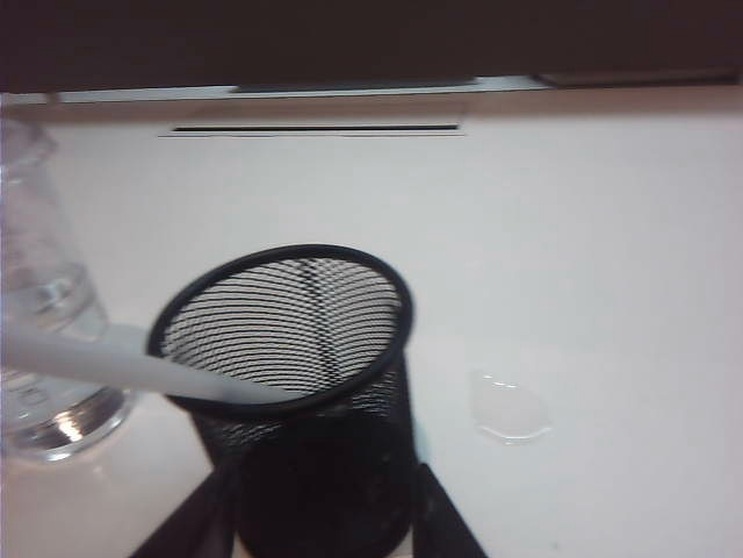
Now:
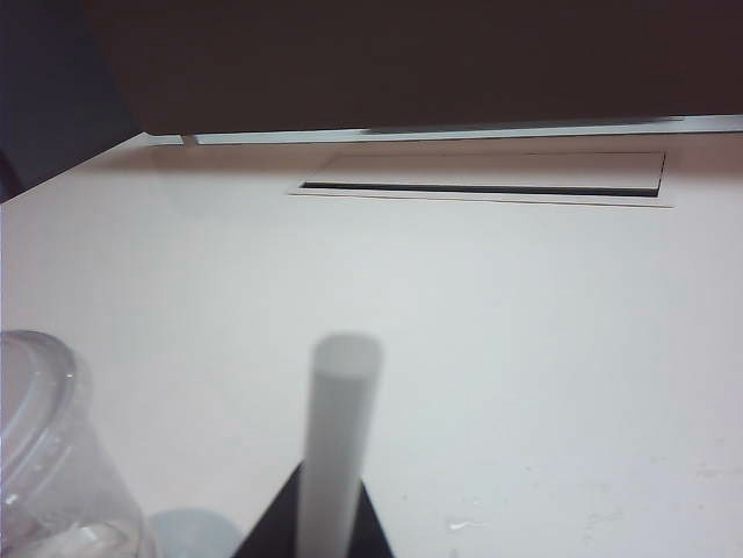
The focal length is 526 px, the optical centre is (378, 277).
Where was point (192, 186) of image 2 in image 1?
[60, 134]
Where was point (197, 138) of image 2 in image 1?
[63, 97]
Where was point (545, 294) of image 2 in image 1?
[371, 187]
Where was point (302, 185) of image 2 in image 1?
[173, 129]
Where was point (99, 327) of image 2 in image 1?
out of view
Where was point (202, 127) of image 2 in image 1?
[66, 84]
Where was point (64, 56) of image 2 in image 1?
out of view
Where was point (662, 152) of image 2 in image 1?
[463, 103]
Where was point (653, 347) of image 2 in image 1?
[438, 208]
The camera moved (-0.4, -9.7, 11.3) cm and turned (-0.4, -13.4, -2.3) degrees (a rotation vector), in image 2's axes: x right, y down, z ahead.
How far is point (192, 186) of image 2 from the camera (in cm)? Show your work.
In image 1: (60, 134)
Lens distortion: small
Without the rotation = (60, 134) rotated by (0.4, 13.4, 2.3) degrees = (214, 136)
Parallax in y = 136 - 186 = -50 px
Pixels from centre = 136 - 277 = -141 px
Depth = (focal length × move down - pixels from centre × move ahead) / parallax = (526 × (-9.7) - (-141) × 11.3) / (-50) = (-5102.2 - (-1593.3)) / (-50) = -3508.9 / (-50) = 70.2 cm
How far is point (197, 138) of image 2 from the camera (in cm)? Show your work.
In image 1: (63, 97)
Lens distortion: small
Without the rotation = (63, 97) rotated by (0.4, 13.4, 2.3) degrees = (218, 102)
Parallax in y = 102 - 138 = -36 px
Pixels from centre = 102 - 277 = -175 px
Depth = (focal length × move down - pixels from centre × move ahead) / parallax = (526 × (-9.7) - (-175) × 11.3) / (-36) = (-5102.2 - (-1977.5)) / (-36) = -3124.7 / (-36) = 86.8 cm
